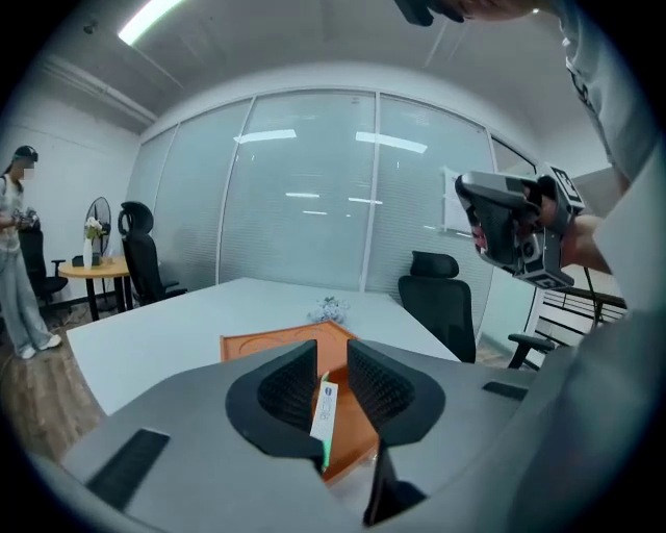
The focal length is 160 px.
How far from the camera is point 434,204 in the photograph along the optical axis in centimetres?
105.8

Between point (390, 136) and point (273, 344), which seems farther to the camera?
point (390, 136)

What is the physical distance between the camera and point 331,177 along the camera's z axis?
3.530 feet

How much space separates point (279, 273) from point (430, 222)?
1218 millimetres

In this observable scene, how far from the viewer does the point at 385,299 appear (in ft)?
3.173

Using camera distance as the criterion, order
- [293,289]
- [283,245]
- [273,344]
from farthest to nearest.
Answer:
[283,245] > [293,289] > [273,344]

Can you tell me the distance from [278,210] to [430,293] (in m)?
1.184

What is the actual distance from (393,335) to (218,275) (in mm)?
1412

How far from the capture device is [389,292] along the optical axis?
112.1 cm

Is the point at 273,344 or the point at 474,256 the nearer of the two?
the point at 273,344

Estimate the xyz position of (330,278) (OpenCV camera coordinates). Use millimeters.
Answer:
(-28, 95, 1132)

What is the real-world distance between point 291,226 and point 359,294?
0.690 metres

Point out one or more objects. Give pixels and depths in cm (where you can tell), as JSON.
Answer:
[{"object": "package", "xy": [325, 404]}, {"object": "person", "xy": [16, 260]}, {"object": "container", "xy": [260, 346], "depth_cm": 24.1}]

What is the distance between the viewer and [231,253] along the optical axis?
1.165 metres

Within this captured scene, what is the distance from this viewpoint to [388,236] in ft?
3.594

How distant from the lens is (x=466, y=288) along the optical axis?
83.3cm

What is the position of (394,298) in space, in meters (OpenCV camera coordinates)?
(0.451, 0.245, 1.114)

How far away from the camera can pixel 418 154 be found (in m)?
1.028
